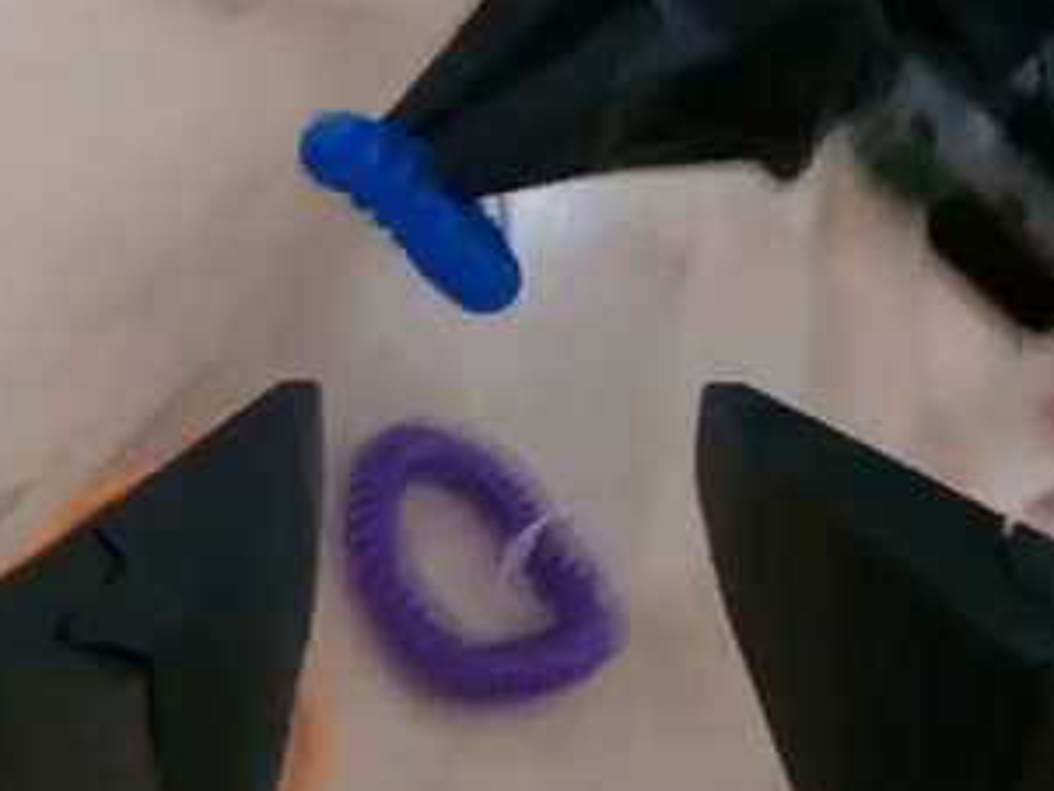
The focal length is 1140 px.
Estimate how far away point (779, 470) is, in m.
0.086
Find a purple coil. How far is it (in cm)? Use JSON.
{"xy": [512, 670], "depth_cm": 18.2}
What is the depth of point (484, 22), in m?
0.199
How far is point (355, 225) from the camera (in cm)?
25.1
